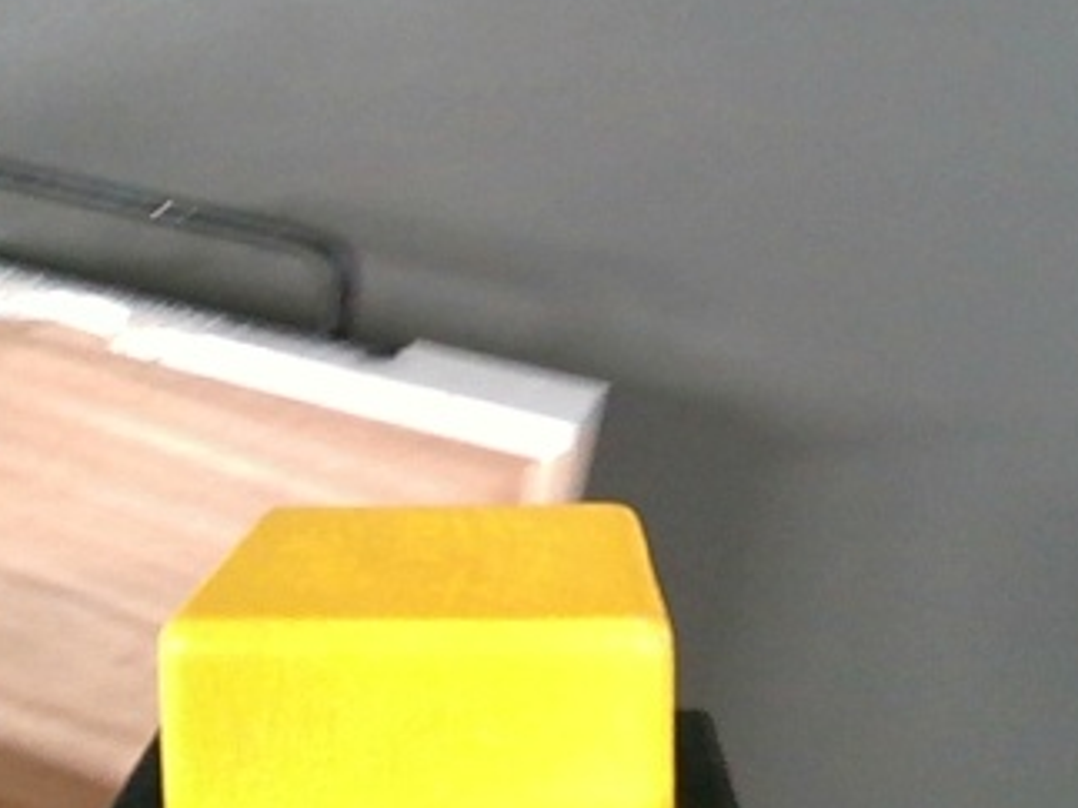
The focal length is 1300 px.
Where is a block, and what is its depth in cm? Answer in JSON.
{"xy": [415, 702], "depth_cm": 12.0}
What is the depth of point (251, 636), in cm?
12.1
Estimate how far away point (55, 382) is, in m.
0.479
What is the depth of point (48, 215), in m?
0.573
